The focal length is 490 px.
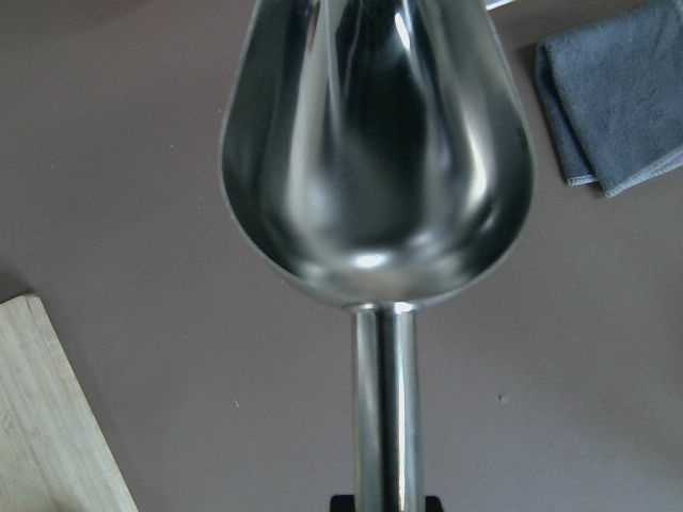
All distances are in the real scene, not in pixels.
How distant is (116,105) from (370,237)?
301mm

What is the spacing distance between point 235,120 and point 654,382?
39.1 centimetres

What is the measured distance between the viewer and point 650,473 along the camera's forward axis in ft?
1.237

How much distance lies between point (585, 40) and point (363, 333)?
14.26 inches

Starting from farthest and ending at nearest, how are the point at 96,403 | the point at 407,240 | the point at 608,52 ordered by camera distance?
the point at 608,52, the point at 96,403, the point at 407,240

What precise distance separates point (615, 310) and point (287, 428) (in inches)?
10.34

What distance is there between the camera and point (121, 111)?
1.154ft

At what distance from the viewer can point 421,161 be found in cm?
12.5

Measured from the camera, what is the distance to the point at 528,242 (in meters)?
0.373

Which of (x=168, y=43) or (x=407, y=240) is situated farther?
(x=168, y=43)

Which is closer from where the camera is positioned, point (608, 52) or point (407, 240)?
point (407, 240)

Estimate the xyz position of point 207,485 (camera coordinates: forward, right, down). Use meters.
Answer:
(0.349, -0.096, 0.164)

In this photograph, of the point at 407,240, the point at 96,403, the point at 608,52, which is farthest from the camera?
the point at 608,52

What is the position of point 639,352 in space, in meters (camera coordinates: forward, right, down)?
(0.379, 0.228, 0.076)

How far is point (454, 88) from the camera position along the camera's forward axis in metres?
0.125

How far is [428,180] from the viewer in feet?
0.413

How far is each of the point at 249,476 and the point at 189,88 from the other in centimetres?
28.2

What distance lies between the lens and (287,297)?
0.357 meters

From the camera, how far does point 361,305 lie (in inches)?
4.23

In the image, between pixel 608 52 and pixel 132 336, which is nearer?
pixel 132 336

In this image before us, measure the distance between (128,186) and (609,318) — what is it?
1.216ft

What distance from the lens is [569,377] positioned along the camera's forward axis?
1.226 ft

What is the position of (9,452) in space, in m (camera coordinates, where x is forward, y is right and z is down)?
(0.324, -0.221, 0.131)
